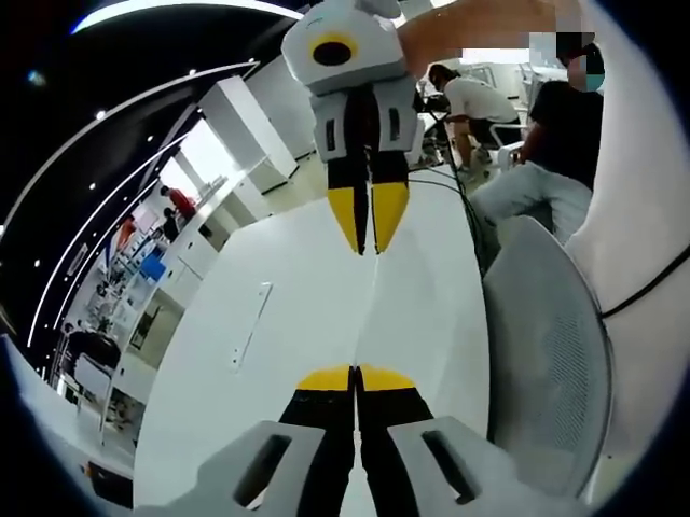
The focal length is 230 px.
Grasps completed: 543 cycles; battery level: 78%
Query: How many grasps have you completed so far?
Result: 543 cycles
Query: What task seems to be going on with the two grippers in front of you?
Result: Handling a thin string or cable
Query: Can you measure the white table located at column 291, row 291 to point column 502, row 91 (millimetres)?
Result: About 4892 mm
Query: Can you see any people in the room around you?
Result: Yes, there are people in the room.
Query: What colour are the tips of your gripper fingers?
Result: The tips of my gripper fingers are yellow.
